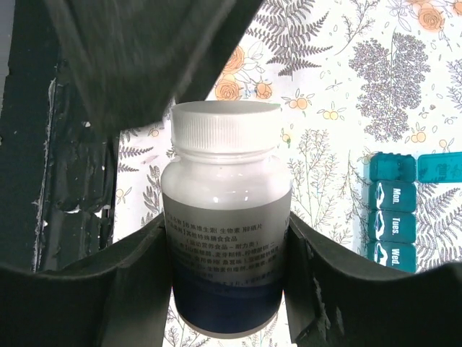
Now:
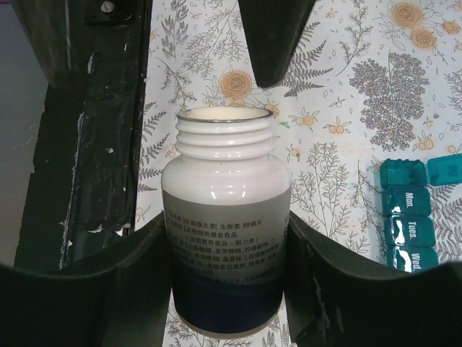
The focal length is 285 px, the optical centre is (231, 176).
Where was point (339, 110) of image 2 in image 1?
[335, 94]
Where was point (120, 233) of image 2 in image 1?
[99, 214]
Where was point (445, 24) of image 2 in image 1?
[455, 3]
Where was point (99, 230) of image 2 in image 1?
[77, 210]
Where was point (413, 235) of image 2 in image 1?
[396, 231]
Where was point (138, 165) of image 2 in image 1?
[118, 142]
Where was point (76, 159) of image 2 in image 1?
[48, 132]
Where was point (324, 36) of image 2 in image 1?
[326, 7]
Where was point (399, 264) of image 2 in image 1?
[379, 259]
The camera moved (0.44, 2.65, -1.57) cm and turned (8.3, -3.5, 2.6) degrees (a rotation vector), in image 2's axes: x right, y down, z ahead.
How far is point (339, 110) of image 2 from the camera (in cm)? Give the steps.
Same point in image 1: (335, 94)
Lens distortion: small
Without the rotation = (335, 94) rotated by (-8.3, 3.5, -2.6) degrees = (349, 131)
Parallax in y = 131 - 110 = 21 px
Pixels from centre = 131 - 176 = -45 px
Depth = (focal length × move down - pixels from centre × move ahead) / parallax = (285 × 2.65 - (-45) × (-1.57)) / 21 = (755.25 - 70.65) / 21 = 684.6 / 21 = 32.6 cm
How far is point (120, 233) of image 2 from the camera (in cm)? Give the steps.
Same point in image 1: (99, 214)
Lens distortion: small
Without the rotation = (99, 214) rotated by (-8.3, 3.5, -2.6) degrees = (119, 261)
Parallax in y = 261 - 233 = 28 px
Pixels from centre = 261 - 176 = 85 px
Depth = (focal length × move down - pixels from centre × move ahead) / parallax = (285 × 2.65 - 85 × (-1.57)) / 28 = (755.25 - (-133.45)) / 28 = 888.7 / 28 = 31.7 cm
